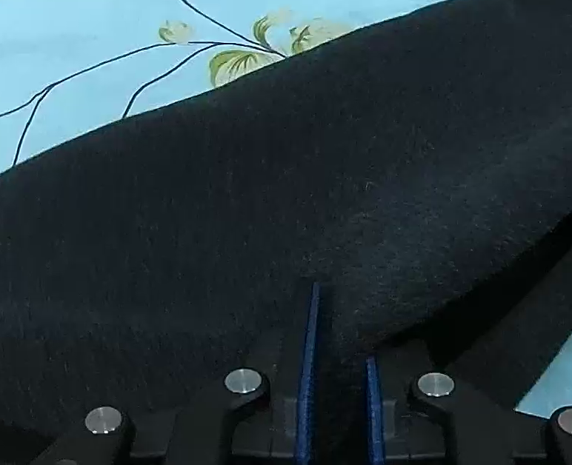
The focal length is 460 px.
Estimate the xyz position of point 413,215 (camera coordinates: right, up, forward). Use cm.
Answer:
(3.9, 0.5, 13.7)

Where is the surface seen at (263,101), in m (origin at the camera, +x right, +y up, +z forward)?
(-0.008, 0.045, 0.153)

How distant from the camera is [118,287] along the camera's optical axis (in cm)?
12.5

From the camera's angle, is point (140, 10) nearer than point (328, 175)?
No

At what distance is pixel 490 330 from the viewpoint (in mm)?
135

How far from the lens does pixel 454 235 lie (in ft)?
0.433

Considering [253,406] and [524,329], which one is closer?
[253,406]

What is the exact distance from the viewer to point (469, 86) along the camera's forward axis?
6.33 inches

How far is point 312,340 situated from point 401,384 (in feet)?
0.069

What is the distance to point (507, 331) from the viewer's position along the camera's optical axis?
135 mm

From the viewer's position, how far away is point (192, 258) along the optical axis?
0.430 ft

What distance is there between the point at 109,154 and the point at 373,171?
3.43 inches

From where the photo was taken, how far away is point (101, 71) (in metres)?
0.195

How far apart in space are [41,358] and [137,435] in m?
0.055

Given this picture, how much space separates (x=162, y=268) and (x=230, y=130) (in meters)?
0.051

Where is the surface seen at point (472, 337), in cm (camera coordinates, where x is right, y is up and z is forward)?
(5.8, -3.5, 13.4)

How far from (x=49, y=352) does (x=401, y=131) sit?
0.132 m

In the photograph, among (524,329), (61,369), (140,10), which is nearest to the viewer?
(61,369)

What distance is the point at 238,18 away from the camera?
209mm

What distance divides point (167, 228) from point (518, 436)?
0.352 ft

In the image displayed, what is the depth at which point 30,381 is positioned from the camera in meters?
0.107

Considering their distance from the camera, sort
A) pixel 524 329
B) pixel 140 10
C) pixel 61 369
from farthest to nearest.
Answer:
1. pixel 140 10
2. pixel 524 329
3. pixel 61 369

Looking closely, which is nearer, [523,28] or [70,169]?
[70,169]
